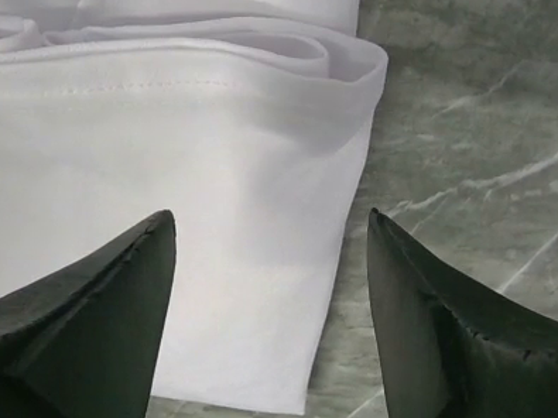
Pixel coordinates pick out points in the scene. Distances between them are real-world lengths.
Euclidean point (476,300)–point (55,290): 69 millimeters
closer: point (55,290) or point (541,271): point (55,290)
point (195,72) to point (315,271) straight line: 93 millimeters
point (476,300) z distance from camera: 89 millimeters
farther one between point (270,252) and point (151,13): point (270,252)
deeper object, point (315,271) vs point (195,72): point (315,271)
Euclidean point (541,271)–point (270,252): 106 millimeters
